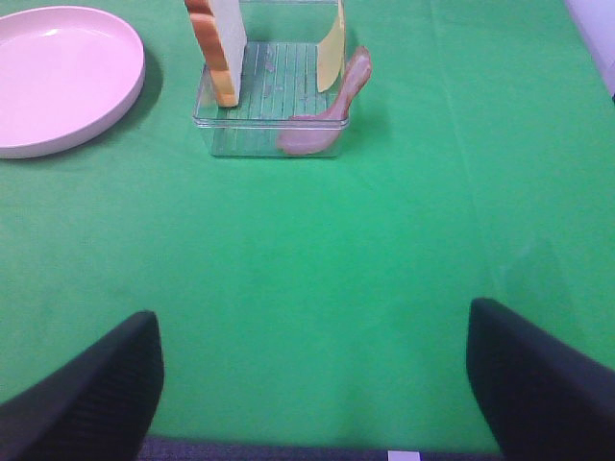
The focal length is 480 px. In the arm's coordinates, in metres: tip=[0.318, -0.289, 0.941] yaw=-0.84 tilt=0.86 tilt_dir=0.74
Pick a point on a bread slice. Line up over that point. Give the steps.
Bread slice: at (216, 19)
Where the gripper would land: (302, 421)
Gap right in the image ≈ -0.072 m
Gap up in the image ≈ 0.303 m
Image right, in the arm's axes = (cos(yaw), sin(yaw)) = (cos(-0.84), sin(-0.84)) = (0.667, -0.745)
Image up, in the arm's axes = (-sin(yaw), cos(yaw)) = (0.745, 0.667)
Move = gap right × image right + gap up × image up = -0.072 × (0.667, -0.745) + 0.303 × (0.745, 0.667) = (0.178, 0.256) m
Goal = tip + move = (0.318, -0.289) + (0.178, 0.256) = (0.496, -0.033) m
Length of the move = √(0.178² + 0.256²) = 0.312 m
Lined up to begin with (within 0.02 m)? 0.312 ≥ 0.02, so no
